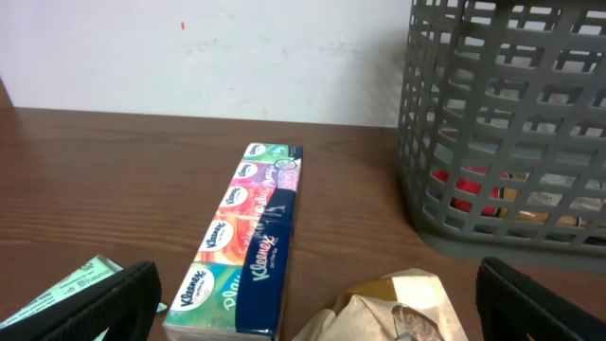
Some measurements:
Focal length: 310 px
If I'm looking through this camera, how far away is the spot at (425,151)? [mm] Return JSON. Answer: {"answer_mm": 303}
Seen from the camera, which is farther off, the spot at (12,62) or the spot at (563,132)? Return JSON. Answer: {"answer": "spot at (12,62)"}
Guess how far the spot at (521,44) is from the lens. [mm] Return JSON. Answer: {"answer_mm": 203}
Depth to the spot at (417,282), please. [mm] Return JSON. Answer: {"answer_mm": 265}
